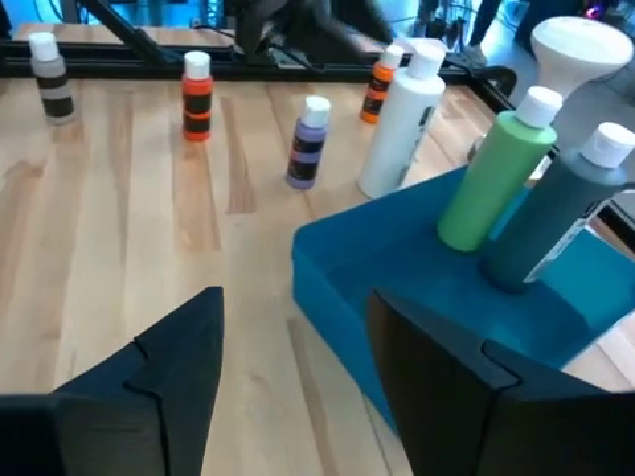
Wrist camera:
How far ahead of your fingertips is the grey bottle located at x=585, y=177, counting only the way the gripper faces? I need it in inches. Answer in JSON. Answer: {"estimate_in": 8.5}
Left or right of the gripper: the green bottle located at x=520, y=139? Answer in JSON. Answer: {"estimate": "right"}
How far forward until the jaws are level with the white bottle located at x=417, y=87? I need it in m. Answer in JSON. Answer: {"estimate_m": 0.315}
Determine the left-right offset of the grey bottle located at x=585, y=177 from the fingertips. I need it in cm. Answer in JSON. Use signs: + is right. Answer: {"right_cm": 22.8}
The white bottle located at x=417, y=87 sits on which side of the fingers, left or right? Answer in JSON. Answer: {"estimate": "right"}
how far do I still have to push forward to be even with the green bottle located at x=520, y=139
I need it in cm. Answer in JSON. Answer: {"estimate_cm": 25.3}
